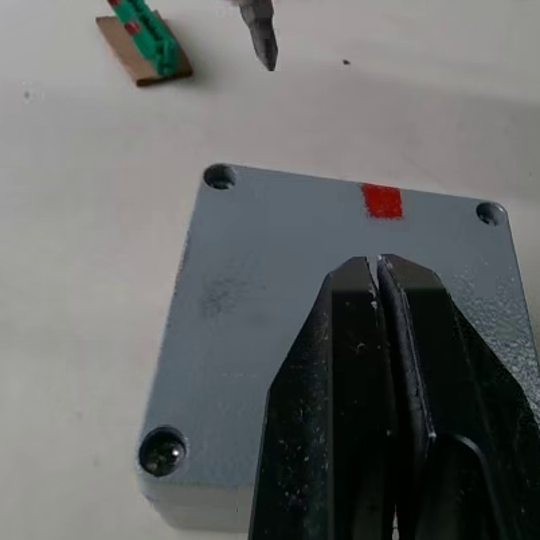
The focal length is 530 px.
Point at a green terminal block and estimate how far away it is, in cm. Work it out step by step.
Location: (152, 36)
Endpoints: (133, 38), (160, 20)
Size in pixels = √((160 − 133)² + (38 − 20)²) = 32 px
Actual size ≈ 1.4 cm
Depth = focal length × actual size / size in pixels = 530 × 1.4 / 32 = 23.2 cm
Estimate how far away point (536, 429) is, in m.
0.062
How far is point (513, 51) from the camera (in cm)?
27.8
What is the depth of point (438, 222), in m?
0.128
